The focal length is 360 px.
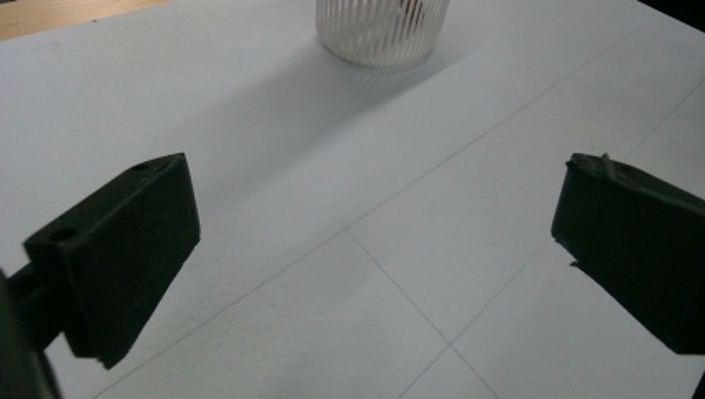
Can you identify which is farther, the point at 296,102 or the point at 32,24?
the point at 32,24

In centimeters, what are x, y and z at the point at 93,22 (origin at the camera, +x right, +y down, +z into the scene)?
(-23.1, -15.9, 32.0)

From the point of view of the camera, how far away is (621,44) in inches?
16.61

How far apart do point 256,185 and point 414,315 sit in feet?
0.436

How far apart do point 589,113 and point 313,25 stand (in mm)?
281

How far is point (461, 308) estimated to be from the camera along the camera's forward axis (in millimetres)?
216

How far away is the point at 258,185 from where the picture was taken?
0.811 feet

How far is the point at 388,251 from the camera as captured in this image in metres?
0.231

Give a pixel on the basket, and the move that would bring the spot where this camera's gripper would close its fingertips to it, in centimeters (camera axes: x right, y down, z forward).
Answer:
(383, 29), offset (2.1, -13.7, 19.0)

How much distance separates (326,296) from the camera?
0.210 m

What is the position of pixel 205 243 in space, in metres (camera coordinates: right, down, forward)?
(-0.089, 0.026, 0.218)

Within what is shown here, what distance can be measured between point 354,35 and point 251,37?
0.337 ft

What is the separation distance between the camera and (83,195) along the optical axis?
0.738ft

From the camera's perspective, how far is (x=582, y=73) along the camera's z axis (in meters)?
0.376

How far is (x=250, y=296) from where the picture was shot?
0.670 ft

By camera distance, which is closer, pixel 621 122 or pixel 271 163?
pixel 271 163

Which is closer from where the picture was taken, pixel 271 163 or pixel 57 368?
pixel 57 368

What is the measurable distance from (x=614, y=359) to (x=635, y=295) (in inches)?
7.39
